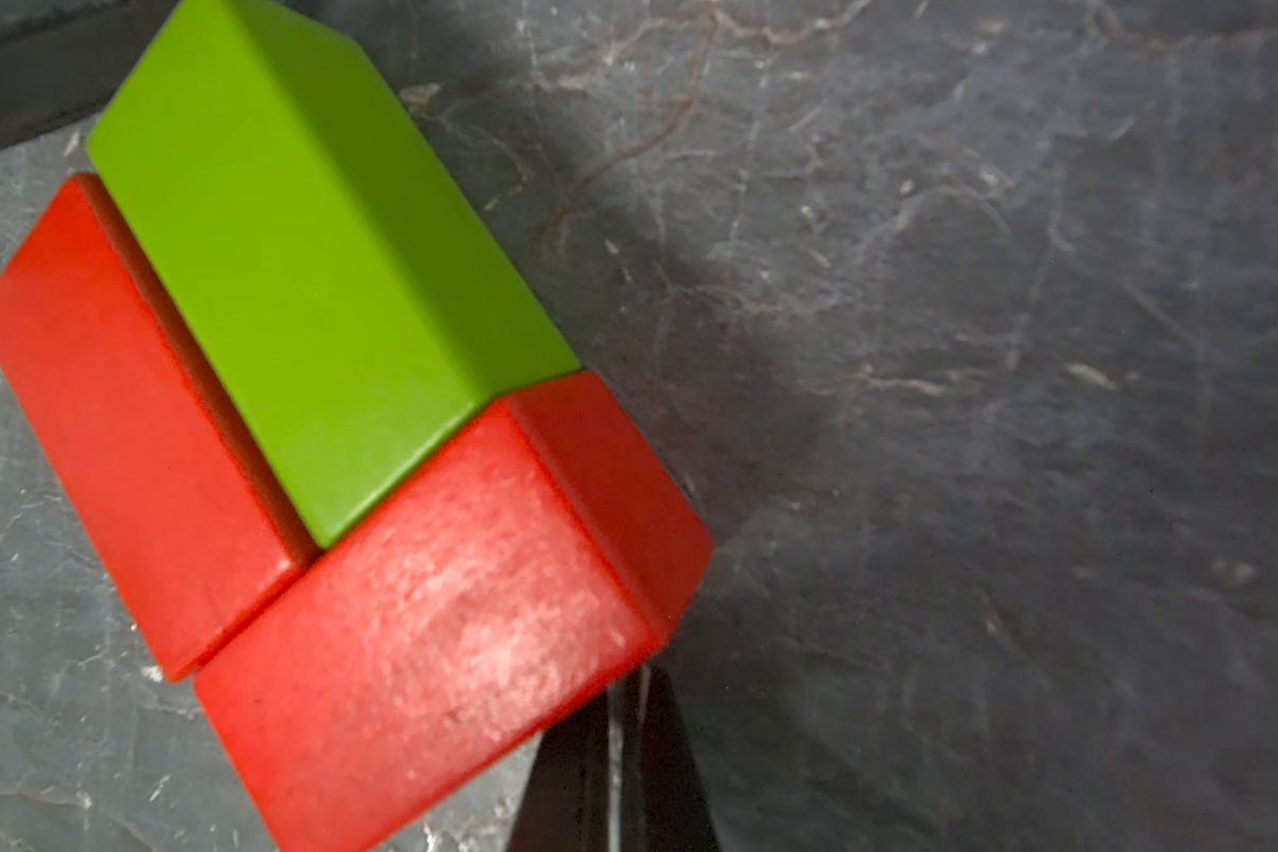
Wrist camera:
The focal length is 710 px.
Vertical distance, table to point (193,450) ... 3.2 cm
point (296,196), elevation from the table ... 3.1 cm
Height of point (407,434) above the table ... 3.1 cm
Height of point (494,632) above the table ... 3.1 cm
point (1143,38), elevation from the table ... 0.0 cm
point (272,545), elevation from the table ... 3.2 cm
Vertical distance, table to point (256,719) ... 3.1 cm
